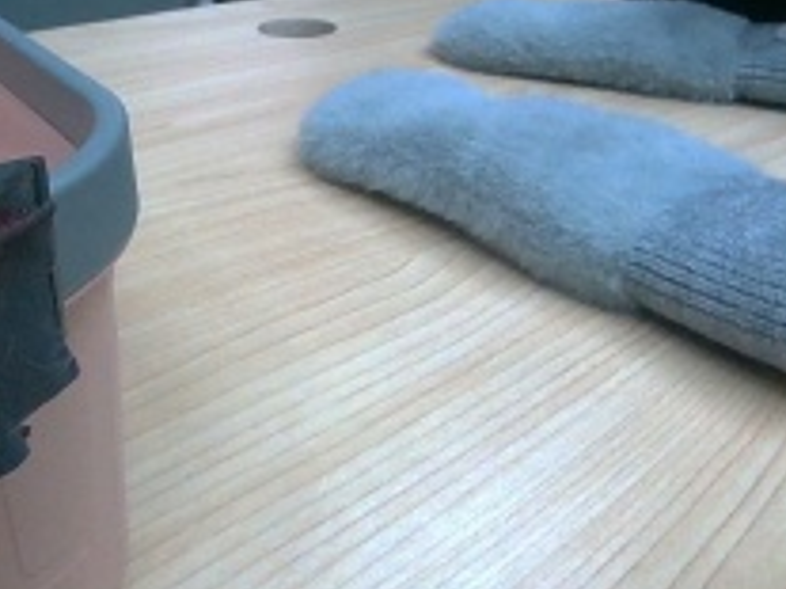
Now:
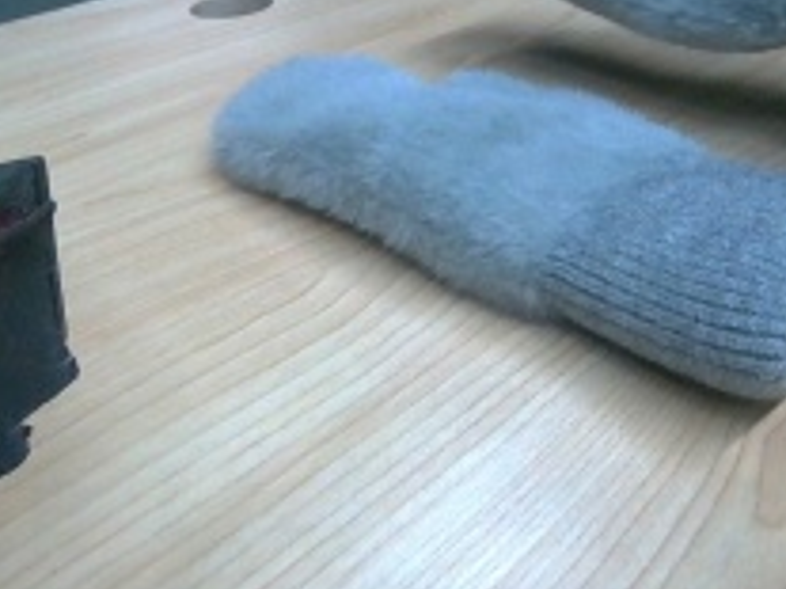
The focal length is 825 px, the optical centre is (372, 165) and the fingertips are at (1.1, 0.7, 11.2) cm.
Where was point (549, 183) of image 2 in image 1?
[633, 186]
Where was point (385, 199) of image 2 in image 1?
[478, 191]
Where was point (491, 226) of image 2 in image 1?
[579, 218]
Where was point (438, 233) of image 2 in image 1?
[528, 223]
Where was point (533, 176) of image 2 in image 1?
[618, 179]
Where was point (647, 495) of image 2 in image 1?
[728, 457]
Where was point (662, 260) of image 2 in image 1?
[744, 253]
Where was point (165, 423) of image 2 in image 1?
[277, 366]
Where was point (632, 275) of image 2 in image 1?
[715, 265]
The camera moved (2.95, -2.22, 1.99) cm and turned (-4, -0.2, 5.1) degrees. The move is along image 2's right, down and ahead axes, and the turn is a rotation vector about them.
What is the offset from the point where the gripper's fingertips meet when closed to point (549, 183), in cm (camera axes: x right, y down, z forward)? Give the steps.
Same point in image 1: (633, 186)
Lens distortion: small
With the camera's turn undone = (633, 186) rotated by (4, 0.2, -5.1) degrees = (635, 105)
Shift in x = 635 - 549 = 86 px
Pixels from centre = 635 - 372 = 263 px
Depth = (focal length × move right - pixels from centre × move ahead) / shift = (825 × 2.95 - 263 × 1.99) / 86 = (2433.75 - 523.37) / 86 = 1910.38 / 86 = 22.2 cm
Right of the camera = (x - centre x) × depth / focal length = (549 - 372) × 22.2 / 825 = 4.8 cm
Down from the camera = (y - centre y) × depth / focal length = (183 - 165) × 22.2 / 825 = 0.5 cm
From the fingertips = (right, down, depth) - fingertips = (4.8, 0.5, 22.2) - (1.1, 0.7, 11.2) = (3.7, -0.2, 11.0) cm
Would the fingertips close on that exact spot? no
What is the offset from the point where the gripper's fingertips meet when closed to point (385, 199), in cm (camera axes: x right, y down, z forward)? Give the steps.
Same point in image 1: (478, 191)
Lens distortion: small
With the camera's turn undone = (478, 191) rotated by (4, 0.2, -5.1) degrees = (480, 124)
Shift in x = 480 - 385 = 95 px
Pixels from centre = 480 - 372 = 108 px
Depth = (focal length × move right - pixels from centre × move ahead) / shift = (825 × 2.95 - 108 × 1.99) / 95 = (2433.75 - 214.92) / 95 = 2218.83 / 95 = 23.4 cm
Right of the camera = (x - centre x) × depth / focal length = (385 - 372) × 23.4 / 825 = 0.4 cm
Down from the camera = (y - centre y) × depth / focal length = (199 - 165) × 23.4 / 825 = 1.0 cm
From the fingertips = (right, down, depth) - fingertips = (0.4, 1.0, 23.4) - (1.1, 0.7, 11.2) = (-0.7, 0.3, 12.2) cm
Would the fingertips close on that exact spot? no
